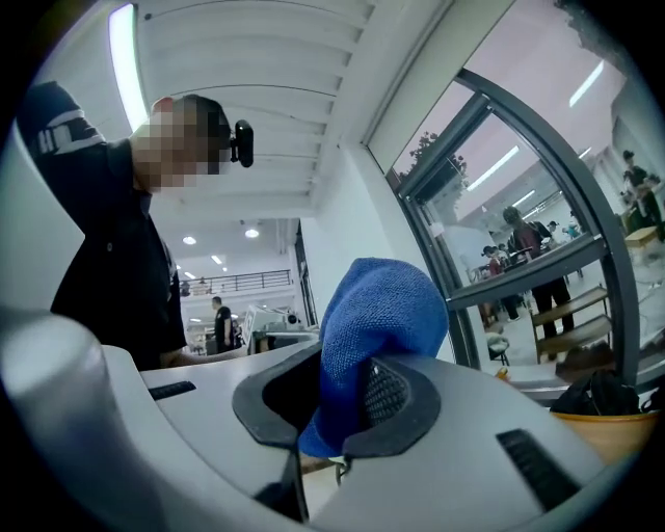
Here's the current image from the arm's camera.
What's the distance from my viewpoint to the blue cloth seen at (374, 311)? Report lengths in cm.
approx. 8 centimetres

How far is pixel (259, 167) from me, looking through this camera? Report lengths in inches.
approx. 64 inches

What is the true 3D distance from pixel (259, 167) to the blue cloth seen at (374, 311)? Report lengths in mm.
approx. 2195 millimetres

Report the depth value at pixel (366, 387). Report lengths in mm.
approx. 81 millimetres

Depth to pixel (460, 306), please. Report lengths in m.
approx. 0.77 metres

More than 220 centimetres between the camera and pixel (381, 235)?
no

